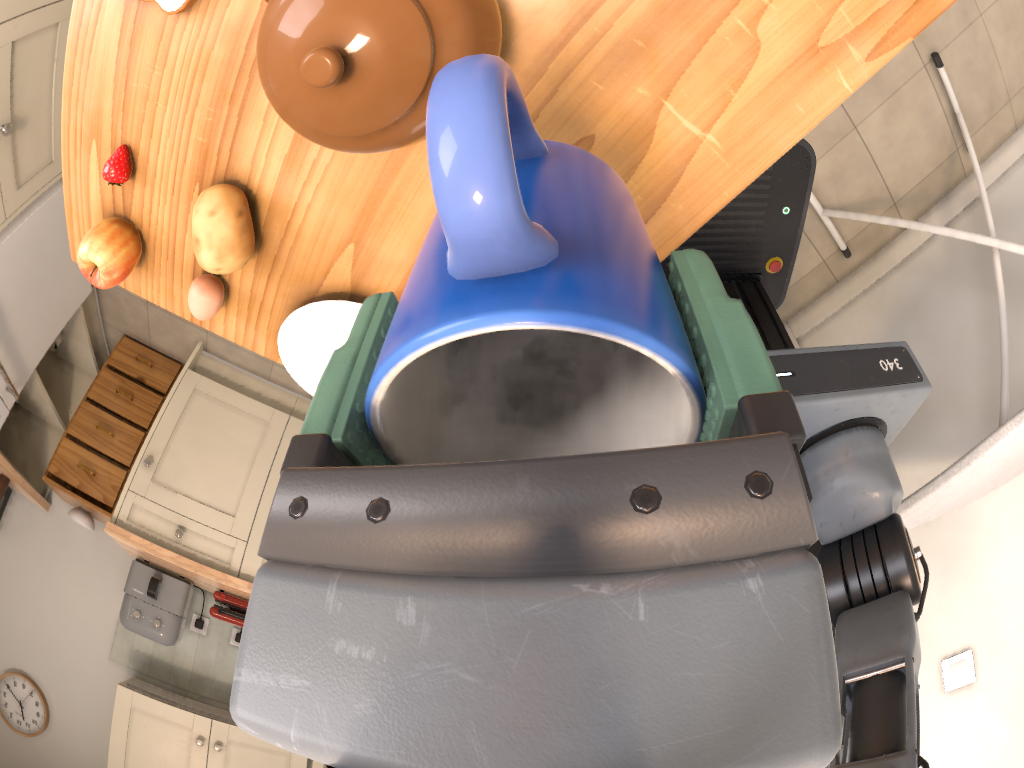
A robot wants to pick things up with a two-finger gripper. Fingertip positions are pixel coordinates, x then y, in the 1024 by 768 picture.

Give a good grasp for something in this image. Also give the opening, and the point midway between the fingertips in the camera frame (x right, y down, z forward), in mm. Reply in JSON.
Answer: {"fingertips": [[115, 130], [131, 192]], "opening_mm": 72, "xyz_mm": [-385, -220, 270]}

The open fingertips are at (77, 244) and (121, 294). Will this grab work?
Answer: No

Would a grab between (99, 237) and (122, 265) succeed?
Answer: No

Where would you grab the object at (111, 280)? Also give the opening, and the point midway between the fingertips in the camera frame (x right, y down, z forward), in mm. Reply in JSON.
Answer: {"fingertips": [[88, 222], [133, 279]], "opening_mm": 90, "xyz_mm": [-441, -146, 320]}

